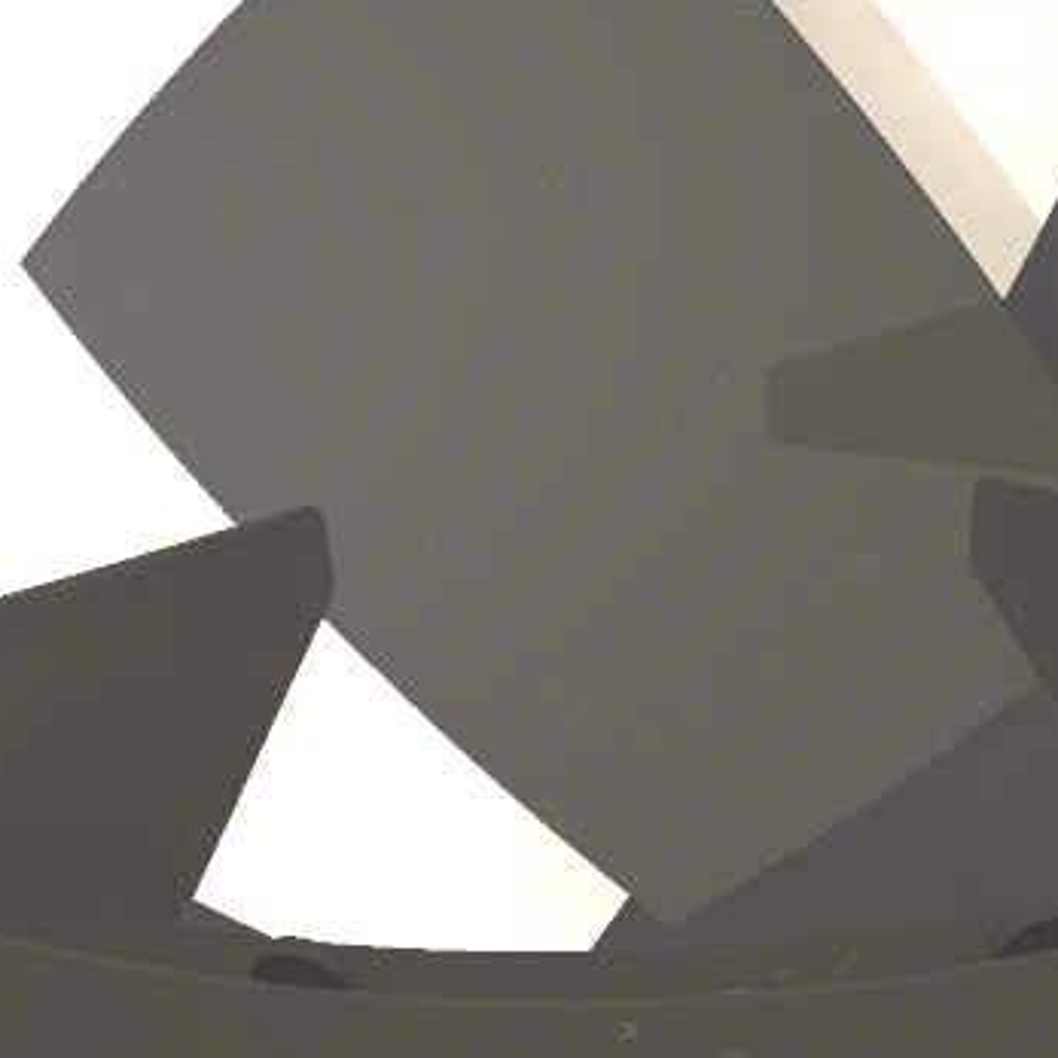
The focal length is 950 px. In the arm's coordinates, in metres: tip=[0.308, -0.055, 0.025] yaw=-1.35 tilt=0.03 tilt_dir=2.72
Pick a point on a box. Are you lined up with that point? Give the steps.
Box: at (580, 349)
Spot straight below the gripper: (650, 416)
Error right in the image ≈ -0.013 m
Error up in the image ≈ 0.014 m
Image right, in the arm's axes = (cos(yaw), sin(yaw)) = (cos(-1.35), sin(-1.35)) = (0.219, -0.976)
Image up, in the arm's axes = (-sin(yaw), cos(yaw)) = (0.976, 0.219)
Move = error right * image right + error up * image up = -0.013 * (0.219, -0.976) + 0.014 * (0.976, 0.219) = (0.011, 0.016) m
Target = tip + move = (0.308, -0.055) + (0.011, 0.016) = (0.319, -0.039) m
Distance to move = sqrt(0.011^2 + 0.016^2) = 0.019 m
Lined up (within 0.02 m)? 0.019 < 0.02, so yes
